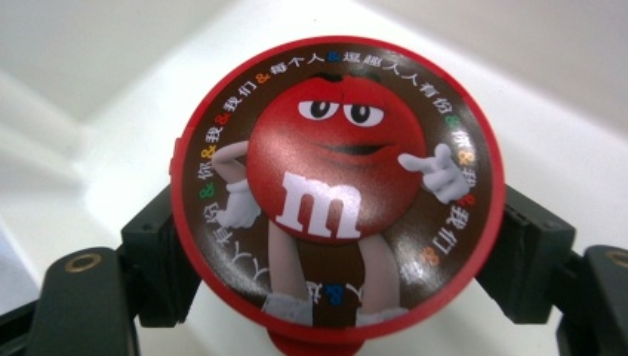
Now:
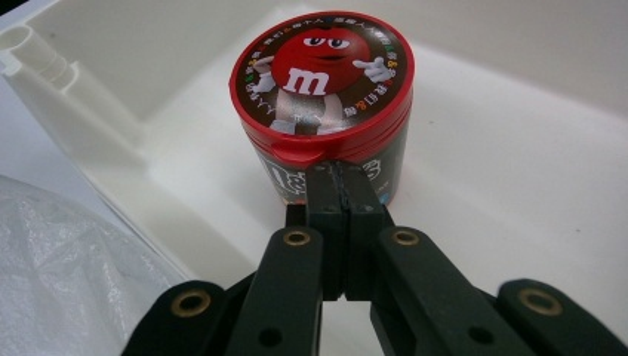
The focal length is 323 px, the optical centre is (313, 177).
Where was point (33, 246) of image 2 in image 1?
out of view
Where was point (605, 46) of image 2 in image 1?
out of view
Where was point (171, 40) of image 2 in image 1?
[117, 17]
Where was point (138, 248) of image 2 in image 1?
hidden
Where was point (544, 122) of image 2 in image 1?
[606, 176]
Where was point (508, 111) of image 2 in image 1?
[559, 156]
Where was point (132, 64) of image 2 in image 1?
[59, 50]
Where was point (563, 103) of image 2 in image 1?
out of view
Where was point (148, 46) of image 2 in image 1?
[83, 26]
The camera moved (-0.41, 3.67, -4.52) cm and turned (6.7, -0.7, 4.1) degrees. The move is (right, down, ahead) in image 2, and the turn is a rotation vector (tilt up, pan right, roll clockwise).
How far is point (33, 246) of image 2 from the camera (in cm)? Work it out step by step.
Same point in image 1: out of view, so can't triangulate
Estimated depth: about 17.9 cm
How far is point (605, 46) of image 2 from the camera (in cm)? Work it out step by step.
Same point in image 1: out of view, so can't triangulate
Estimated depth: about 15.6 cm
